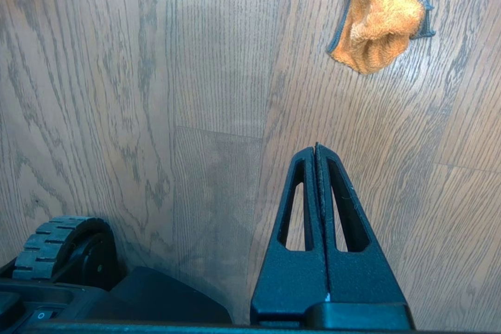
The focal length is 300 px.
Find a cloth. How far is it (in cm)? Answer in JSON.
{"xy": [377, 32], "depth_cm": 29.8}
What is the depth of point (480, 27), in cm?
36.4
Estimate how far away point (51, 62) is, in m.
0.404
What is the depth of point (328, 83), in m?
0.402
